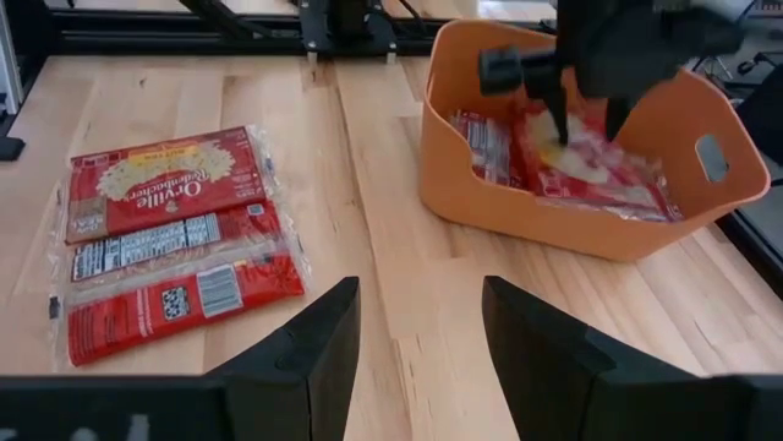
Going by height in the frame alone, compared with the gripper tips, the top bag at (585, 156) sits higher.
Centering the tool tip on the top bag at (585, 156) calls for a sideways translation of 0.17 meters right.
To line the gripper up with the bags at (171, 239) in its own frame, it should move 0.19 meters left and 0.07 meters down.
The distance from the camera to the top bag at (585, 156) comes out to 0.36 meters.
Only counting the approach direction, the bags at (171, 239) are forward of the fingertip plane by 0.20 meters.
